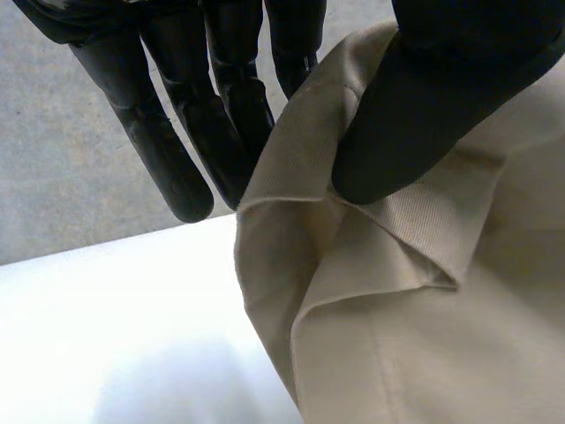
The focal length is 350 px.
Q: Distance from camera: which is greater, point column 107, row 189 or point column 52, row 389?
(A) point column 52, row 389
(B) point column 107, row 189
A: B
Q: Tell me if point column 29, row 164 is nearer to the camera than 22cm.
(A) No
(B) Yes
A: A
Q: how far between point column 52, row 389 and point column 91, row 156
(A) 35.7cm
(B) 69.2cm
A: A
